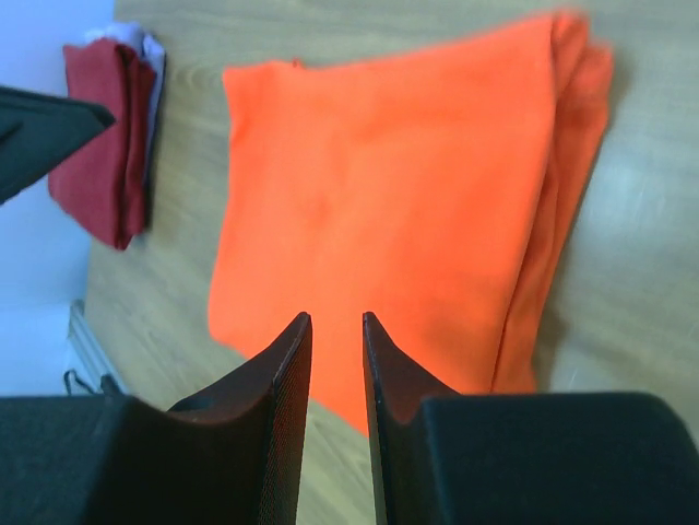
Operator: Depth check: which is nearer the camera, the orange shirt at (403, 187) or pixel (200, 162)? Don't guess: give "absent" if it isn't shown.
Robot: the orange shirt at (403, 187)
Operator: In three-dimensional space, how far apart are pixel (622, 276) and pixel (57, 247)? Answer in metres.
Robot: approximately 0.752 metres
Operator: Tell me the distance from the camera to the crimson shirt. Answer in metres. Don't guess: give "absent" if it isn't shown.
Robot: approximately 0.476 metres
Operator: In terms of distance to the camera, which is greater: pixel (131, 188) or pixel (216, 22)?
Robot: pixel (131, 188)
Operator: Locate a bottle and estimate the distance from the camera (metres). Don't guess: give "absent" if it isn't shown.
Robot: absent
